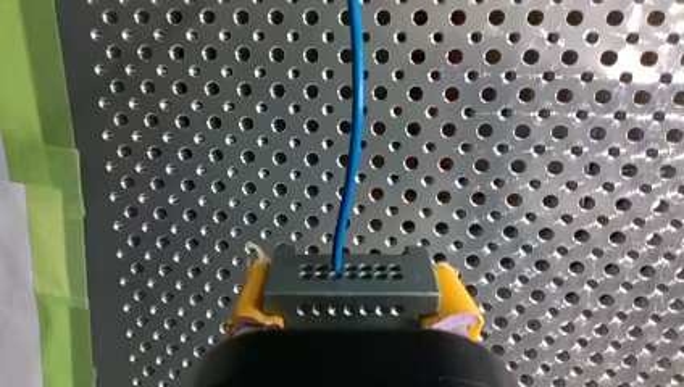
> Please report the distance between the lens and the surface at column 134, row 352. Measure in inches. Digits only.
13.8
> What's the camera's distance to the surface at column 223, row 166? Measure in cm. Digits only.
30.3
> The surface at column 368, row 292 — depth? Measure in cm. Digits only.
10.7
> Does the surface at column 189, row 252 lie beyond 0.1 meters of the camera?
Yes.
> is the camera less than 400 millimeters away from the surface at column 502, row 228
Yes.
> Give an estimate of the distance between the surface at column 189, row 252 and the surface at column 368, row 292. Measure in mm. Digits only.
240
